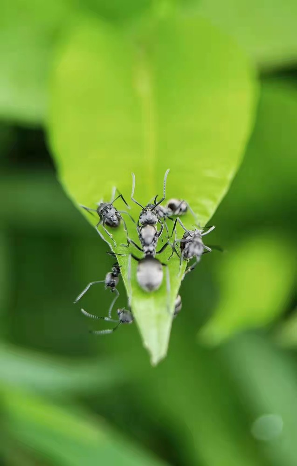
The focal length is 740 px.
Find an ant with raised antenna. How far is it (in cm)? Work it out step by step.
Position in the image: (149, 244)
Opposite edges: (150, 291), (166, 171)
Size in pixels = √((166 − 150)² + (291 − 171)²) = 121 px
Actual size ≈ 1.0 cm
Distance from the camera = focal length × actual size ÷ size in pixels = 740 × 1.0 ÷ 121 = 6.1 cm
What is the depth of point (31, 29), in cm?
9.0
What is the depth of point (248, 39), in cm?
8.9
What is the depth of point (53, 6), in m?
0.09
